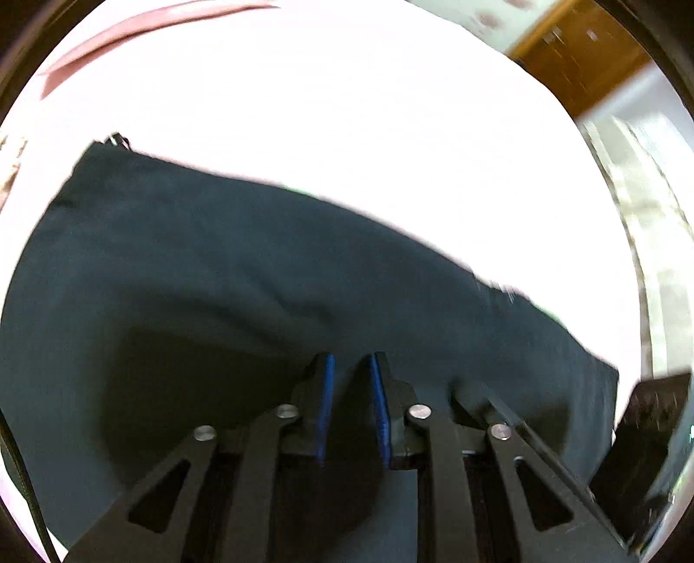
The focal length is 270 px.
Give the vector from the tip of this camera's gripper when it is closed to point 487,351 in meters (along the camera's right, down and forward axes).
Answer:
(0.081, -0.002, 0.004)

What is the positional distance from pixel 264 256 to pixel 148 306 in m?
0.060

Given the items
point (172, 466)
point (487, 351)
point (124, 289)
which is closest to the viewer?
point (172, 466)

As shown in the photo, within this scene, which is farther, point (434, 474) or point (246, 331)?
point (246, 331)

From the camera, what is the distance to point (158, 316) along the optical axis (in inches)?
3.88

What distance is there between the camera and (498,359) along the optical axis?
5.30 inches

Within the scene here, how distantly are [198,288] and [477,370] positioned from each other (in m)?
0.147

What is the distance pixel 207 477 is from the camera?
46mm

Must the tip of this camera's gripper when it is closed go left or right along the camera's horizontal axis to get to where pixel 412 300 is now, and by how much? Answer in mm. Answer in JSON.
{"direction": "right", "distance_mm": 34}

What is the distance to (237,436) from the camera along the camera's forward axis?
61 mm

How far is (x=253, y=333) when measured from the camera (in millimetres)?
108

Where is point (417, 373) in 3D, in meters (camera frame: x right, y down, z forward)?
(0.035, 0.038, 0.122)

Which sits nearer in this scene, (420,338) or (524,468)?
(524,468)

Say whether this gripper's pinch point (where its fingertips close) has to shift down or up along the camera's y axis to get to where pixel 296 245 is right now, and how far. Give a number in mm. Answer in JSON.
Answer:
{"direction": "up", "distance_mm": 58}

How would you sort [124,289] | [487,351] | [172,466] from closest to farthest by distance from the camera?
1. [172,466]
2. [124,289]
3. [487,351]

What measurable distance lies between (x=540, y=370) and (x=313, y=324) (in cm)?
15.1

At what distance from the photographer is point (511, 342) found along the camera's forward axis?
139mm

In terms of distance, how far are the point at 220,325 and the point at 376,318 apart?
0.231 feet

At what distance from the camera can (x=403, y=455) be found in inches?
2.31

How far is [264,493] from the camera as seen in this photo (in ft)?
0.139

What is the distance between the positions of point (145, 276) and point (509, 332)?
0.200 metres

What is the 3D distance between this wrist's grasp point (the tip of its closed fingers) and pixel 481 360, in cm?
7.7

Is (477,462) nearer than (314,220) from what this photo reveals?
Yes

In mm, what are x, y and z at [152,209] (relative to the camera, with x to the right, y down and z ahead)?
(-100, -44, 108)

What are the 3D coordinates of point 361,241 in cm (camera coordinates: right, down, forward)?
(0.8, -2.6, 13.1)

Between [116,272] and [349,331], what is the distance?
119mm

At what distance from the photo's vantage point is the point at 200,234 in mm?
111
